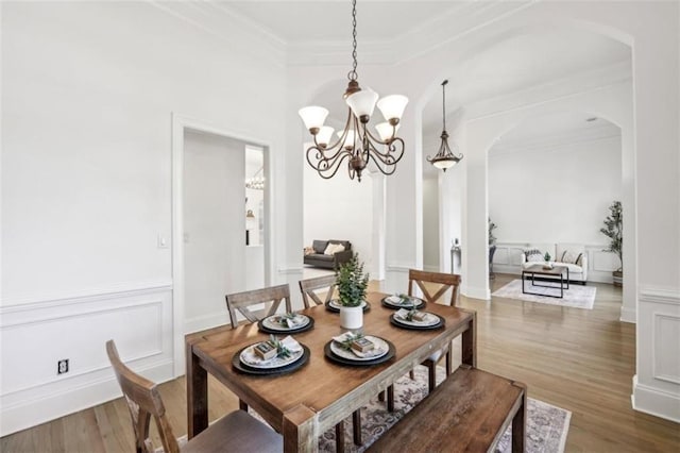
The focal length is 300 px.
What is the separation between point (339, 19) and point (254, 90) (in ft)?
3.69

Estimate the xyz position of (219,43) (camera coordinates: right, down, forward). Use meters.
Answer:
(-1.19, -1.81, 2.93)

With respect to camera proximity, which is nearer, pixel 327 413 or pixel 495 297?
pixel 327 413

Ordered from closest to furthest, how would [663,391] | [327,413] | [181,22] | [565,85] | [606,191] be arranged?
1. [327,413]
2. [663,391]
3. [181,22]
4. [565,85]
5. [606,191]

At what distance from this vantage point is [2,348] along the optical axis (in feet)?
6.31

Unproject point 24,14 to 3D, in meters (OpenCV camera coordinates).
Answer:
(-2.12, -1.42, 1.99)

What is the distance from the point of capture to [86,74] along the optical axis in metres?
2.21

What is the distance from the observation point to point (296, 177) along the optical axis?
3.49m

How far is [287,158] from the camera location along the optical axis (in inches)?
137

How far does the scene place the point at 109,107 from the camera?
7.55ft

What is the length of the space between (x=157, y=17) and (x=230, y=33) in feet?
2.08

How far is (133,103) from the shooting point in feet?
7.91

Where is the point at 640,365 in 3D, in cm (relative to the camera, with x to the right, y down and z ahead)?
(221, 102, 218)

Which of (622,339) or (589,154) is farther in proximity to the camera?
(589,154)

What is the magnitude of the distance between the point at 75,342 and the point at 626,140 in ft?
21.2

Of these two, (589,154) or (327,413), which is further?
(589,154)

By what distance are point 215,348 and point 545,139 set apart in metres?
8.23

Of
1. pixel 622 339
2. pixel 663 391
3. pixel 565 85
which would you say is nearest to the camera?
pixel 663 391

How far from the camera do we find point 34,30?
2020mm

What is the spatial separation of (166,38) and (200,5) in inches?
17.8

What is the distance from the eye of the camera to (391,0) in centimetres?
275

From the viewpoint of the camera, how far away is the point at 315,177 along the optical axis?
9523 mm

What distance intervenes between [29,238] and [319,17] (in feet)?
9.88
